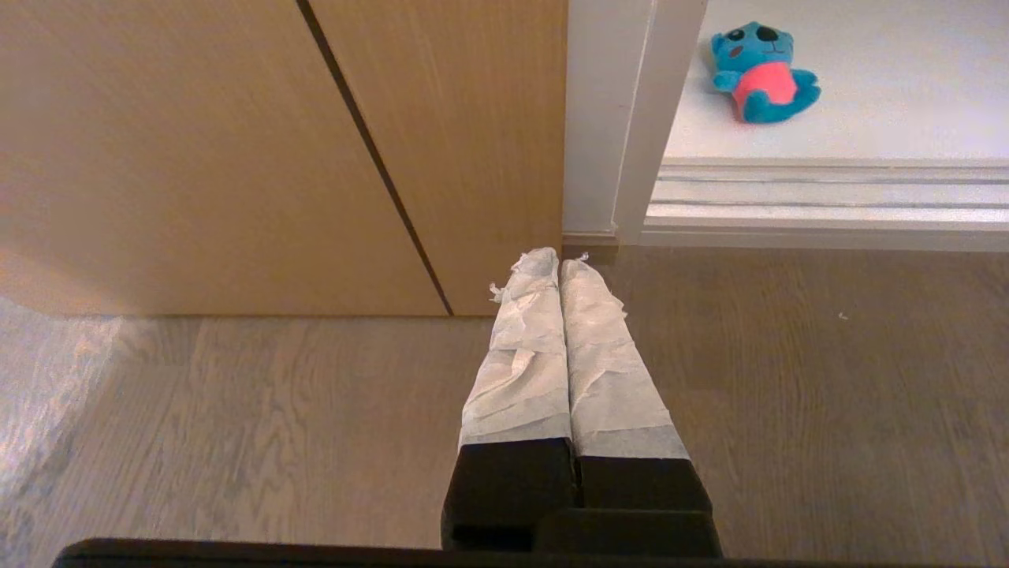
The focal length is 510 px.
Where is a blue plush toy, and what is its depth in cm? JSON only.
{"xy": [776, 91], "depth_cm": 70.3}
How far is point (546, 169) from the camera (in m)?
0.422
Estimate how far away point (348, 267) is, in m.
0.596
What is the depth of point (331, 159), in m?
0.420
